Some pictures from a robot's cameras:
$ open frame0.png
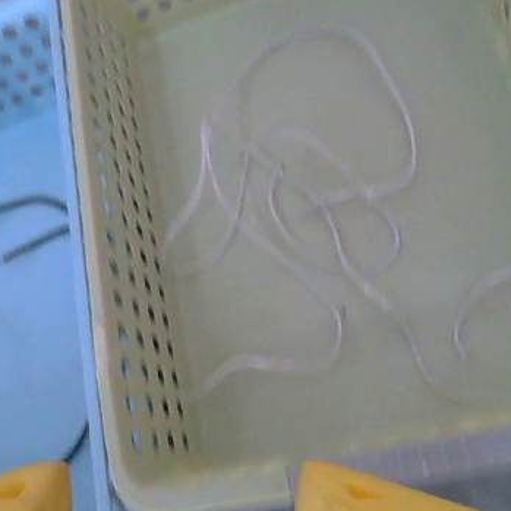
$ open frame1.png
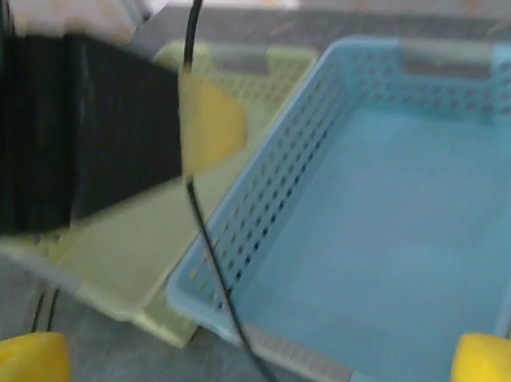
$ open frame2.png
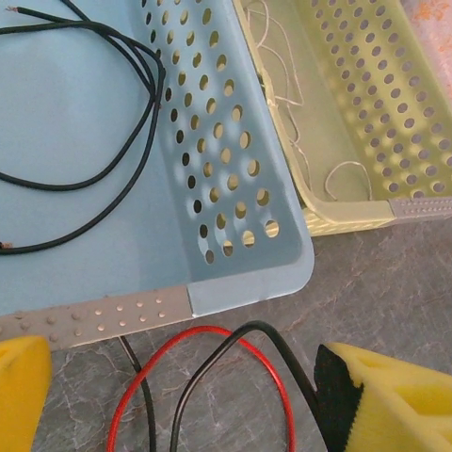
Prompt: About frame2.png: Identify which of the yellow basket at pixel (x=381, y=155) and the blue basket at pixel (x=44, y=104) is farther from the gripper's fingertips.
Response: yellow basket

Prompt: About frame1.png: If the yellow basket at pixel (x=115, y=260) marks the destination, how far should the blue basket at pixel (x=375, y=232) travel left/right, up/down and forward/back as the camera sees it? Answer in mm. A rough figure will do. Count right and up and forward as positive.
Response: (-236, -37, 73)

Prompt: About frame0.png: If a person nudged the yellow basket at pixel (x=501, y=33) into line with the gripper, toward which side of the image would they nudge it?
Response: left

